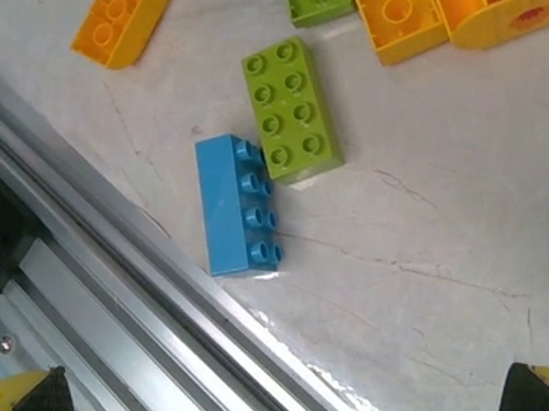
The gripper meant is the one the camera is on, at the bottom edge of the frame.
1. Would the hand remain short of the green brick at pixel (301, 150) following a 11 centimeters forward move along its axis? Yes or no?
Yes.
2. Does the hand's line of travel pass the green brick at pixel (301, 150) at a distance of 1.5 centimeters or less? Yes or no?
No.
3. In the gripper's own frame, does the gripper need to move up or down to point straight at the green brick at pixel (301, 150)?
Down.
